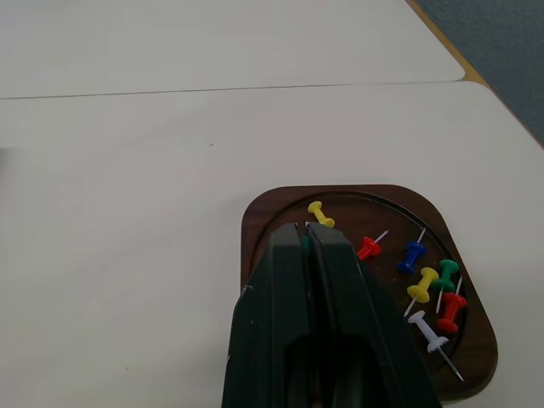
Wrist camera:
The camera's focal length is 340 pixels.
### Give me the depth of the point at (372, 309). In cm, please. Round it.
Roughly 6 centimetres.

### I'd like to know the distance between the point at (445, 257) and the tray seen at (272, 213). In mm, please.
Estimated: 90 millimetres.

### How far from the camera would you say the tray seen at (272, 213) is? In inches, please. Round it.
Its depth is about 7 inches.

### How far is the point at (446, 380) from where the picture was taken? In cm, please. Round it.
Maybe 13 centimetres.

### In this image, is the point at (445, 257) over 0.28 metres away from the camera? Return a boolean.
False

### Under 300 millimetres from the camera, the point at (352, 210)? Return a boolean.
True

